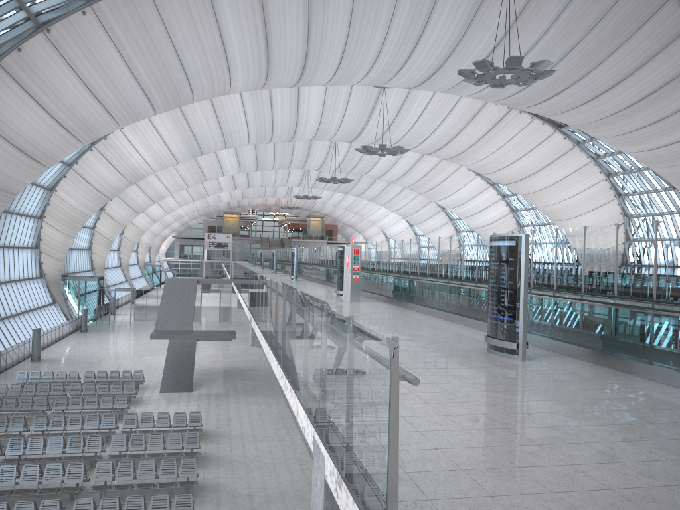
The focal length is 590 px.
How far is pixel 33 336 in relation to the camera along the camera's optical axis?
3324cm

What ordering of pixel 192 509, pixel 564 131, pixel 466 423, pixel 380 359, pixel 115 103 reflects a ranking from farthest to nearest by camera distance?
1. pixel 564 131
2. pixel 115 103
3. pixel 192 509
4. pixel 466 423
5. pixel 380 359

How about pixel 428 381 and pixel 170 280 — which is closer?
pixel 428 381

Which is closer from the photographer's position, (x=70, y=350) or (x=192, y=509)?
(x=192, y=509)

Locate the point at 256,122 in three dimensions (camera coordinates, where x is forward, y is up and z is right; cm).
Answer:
(4624, 1040, -654)

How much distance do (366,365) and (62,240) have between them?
157ft

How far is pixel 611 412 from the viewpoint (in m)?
5.84

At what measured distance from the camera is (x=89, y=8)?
77.2ft

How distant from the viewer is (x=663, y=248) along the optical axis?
9.57 metres

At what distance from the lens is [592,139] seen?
4662cm

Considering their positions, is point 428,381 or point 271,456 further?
point 271,456

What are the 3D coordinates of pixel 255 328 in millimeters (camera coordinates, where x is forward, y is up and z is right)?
(12719, -1585, -1814)

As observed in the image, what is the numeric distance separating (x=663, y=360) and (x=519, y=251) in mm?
2384

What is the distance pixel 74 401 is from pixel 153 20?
1591 cm

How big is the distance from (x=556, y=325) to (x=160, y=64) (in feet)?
76.8

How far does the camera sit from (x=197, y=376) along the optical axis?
3074cm

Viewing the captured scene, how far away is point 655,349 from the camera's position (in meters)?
7.60

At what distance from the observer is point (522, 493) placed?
146 inches

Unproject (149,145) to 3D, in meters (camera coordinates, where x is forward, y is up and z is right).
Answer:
(44.36, 8.28, -14.33)

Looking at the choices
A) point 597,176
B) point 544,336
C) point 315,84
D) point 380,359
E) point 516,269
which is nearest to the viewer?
point 380,359

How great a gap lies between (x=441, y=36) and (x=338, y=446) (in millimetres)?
28738

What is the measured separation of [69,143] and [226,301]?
25.6 metres

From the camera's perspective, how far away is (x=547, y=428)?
5.18 m
